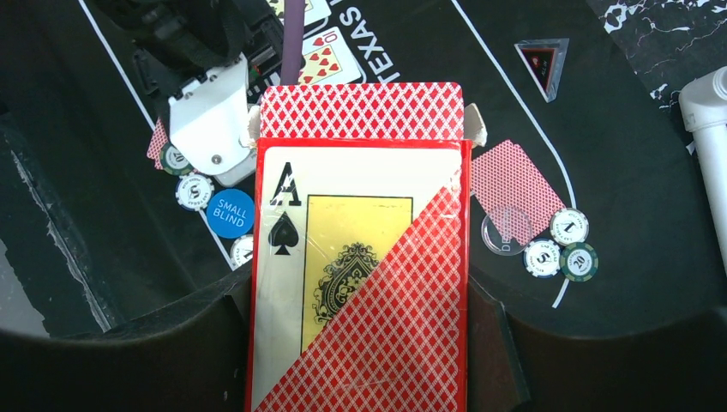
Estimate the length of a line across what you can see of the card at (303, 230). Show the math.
Real size ≈ 4.1 cm
Opposite edges: (260, 194), (364, 283)
Apparent size = √((364 − 260)² + (283 − 194)²) = 137 px
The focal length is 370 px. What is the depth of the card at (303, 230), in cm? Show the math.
Depth = focal length × real size / apparent size = 370 × 4.1 / 137 = 11.1 cm
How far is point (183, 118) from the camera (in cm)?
22.7
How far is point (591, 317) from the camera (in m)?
0.37
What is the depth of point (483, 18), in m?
0.40
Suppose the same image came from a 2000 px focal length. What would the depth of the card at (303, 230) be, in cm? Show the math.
Depth = focal length × real size / apparent size = 2000 × 4.1 / 137 = 59.9 cm
